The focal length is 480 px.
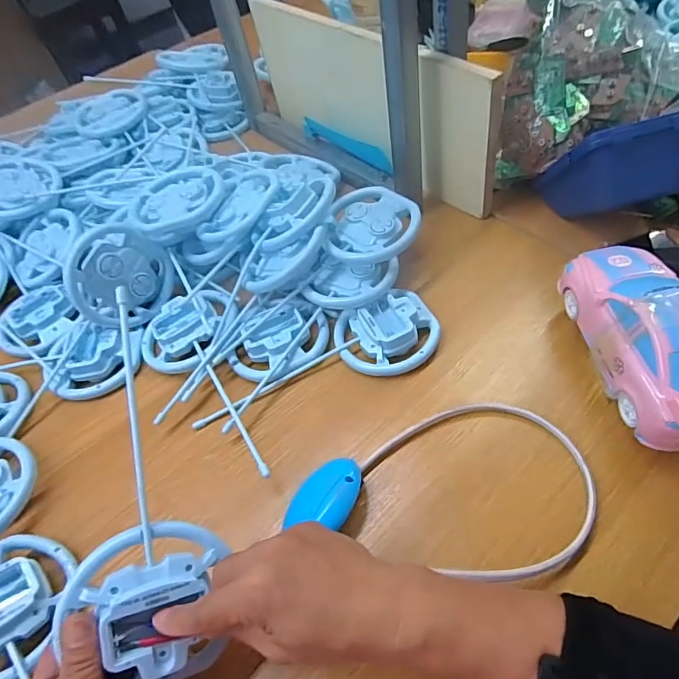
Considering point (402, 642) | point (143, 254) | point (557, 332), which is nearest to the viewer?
point (402, 642)

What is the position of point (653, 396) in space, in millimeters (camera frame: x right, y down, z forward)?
(230, 43, 324)

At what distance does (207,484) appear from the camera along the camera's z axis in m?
0.415

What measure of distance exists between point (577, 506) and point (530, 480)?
39 millimetres

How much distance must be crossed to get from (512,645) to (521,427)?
190 mm

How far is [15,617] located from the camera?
348mm

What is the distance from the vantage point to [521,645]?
238mm

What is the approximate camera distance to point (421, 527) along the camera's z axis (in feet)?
1.185

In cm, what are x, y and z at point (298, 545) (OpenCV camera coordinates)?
(-2.2, 12.0, 27.1)

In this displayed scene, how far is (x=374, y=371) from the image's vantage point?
17.82 inches

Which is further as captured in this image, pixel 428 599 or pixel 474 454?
pixel 474 454

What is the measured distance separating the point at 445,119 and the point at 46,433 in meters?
0.516

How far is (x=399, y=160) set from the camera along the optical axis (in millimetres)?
541

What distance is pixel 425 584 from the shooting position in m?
0.262

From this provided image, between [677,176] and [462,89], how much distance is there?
9.07 inches

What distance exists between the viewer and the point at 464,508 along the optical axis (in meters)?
0.363

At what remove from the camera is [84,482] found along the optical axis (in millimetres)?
449

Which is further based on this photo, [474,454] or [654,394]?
[474,454]

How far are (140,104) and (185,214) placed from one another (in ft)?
1.136

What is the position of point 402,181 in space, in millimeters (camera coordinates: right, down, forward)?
(77, -182, 558)

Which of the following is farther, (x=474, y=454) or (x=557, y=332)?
(x=557, y=332)

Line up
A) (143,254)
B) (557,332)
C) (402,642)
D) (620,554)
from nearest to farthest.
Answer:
(402,642) → (620,554) → (557,332) → (143,254)

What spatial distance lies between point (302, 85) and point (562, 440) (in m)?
0.619
